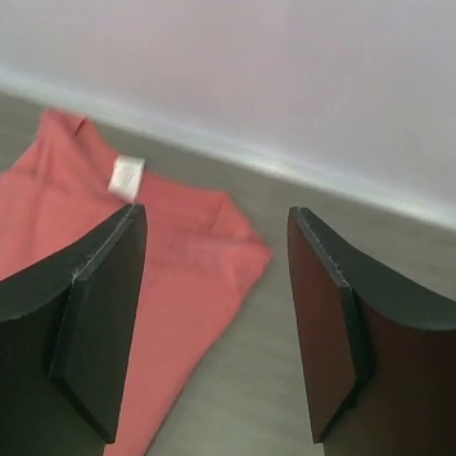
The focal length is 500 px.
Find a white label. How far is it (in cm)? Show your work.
Pixel: (127, 170)
Endpoints: (121, 197), (131, 157)
Span in pixels = √((131 - 121)² + (197 - 157)²) = 41 px
Real span ≈ 3.9 cm
Distance from the camera = focal length × real span / span in pixels = 500 × 3.9 / 41 = 47.6 cm
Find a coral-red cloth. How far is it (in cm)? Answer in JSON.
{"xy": [208, 257], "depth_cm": 42.3}
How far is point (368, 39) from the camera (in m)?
0.295
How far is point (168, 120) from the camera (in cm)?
45.8
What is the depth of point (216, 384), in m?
0.379
